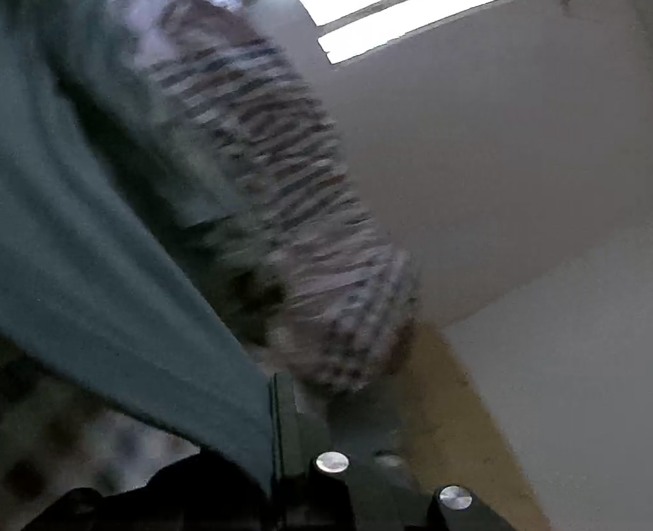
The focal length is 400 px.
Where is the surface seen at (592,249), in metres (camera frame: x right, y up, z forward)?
(1.314, 0.089, 1.631)

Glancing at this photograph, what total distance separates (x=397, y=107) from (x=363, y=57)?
243 mm

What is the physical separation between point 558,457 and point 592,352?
0.45 meters

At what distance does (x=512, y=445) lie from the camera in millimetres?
971

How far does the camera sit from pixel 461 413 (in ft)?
3.72

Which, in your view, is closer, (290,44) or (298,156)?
(298,156)

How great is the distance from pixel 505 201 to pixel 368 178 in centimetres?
62.8

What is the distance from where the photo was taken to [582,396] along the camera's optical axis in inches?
39.08

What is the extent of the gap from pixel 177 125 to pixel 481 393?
3.959 feet

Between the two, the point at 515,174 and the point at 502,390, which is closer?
the point at 502,390

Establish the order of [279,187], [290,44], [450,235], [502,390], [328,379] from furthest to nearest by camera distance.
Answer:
[450,235] → [290,44] → [502,390] → [279,187] → [328,379]

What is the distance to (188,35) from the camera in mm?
867

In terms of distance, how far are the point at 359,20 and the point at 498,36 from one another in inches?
24.02

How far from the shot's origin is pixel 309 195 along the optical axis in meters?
1.12

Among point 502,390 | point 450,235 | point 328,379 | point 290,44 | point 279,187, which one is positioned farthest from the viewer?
point 450,235

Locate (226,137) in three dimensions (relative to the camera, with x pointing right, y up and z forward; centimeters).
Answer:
(-22.9, 30.6, 89.0)

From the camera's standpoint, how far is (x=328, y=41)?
146.5 centimetres

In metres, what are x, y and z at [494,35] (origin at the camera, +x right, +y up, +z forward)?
(0.761, 0.981, 1.405)

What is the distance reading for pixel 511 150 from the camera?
1.54 m

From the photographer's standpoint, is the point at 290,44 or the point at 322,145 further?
the point at 290,44

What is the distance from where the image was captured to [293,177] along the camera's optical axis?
1.08m

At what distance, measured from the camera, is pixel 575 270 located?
1.58 metres

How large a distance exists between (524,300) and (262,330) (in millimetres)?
1404
